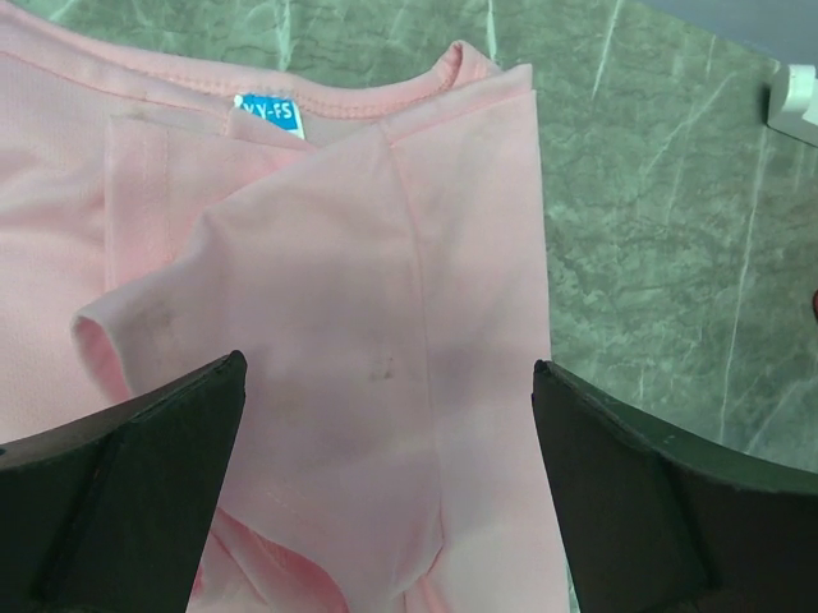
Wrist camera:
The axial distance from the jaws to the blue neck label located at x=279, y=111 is 98 mm.
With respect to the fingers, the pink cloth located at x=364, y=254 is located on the left.
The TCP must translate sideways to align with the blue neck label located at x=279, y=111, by 44 mm left.
